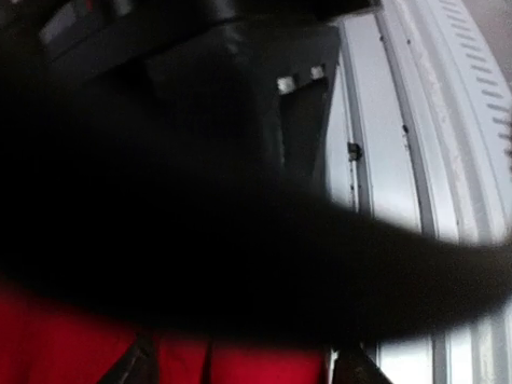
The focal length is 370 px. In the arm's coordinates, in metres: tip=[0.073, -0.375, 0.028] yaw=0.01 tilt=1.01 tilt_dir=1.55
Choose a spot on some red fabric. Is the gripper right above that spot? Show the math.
Red fabric: pixel (16, 357)
Going straight down, the gripper lands at: (241, 361)
Gap right in the picture ≈ -0.082 m
Gap up in the picture ≈ -0.007 m
Picture right, in the arm's axes = (cos(yaw), sin(yaw)) = (cos(0.01), sin(0.01)) = (1.000, 0.010)
Picture up, in the arm's axes = (-sin(yaw), cos(yaw)) = (-0.010, 1.000)
Move = gap right · picture right + gap up · picture up = -0.082 · (1.000, 0.010) + (-0.007) · (-0.010, 1.000) = (-0.082, -0.008) m
Target = tip + move = (0.073, -0.375) + (-0.082, -0.008) = (-0.009, -0.383) m
Length of the move = √((-0.082)² + (-0.008)²) = 0.082 m
Lined up (within 0.02 m)? 0.082 ≥ 0.02, so no
